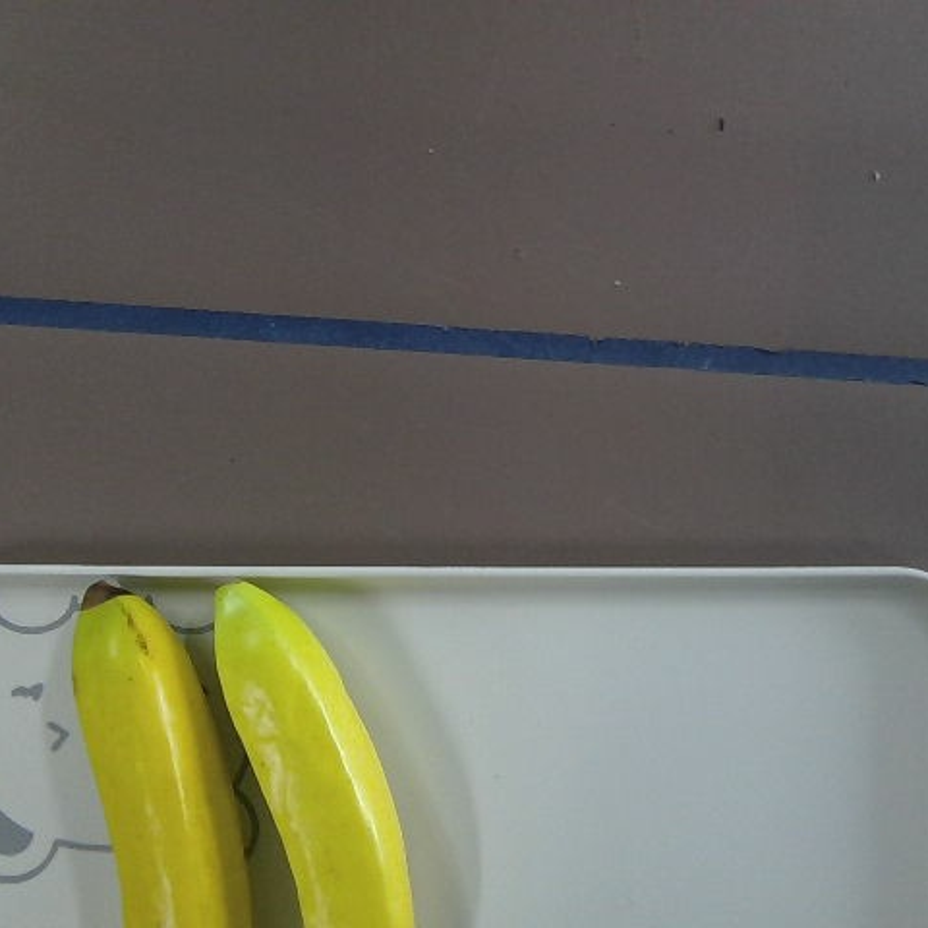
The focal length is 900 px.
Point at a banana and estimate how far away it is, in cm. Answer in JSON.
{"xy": [306, 739], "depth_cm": 28.5}
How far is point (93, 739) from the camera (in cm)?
28.4
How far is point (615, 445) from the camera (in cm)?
32.5
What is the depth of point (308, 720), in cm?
28.5
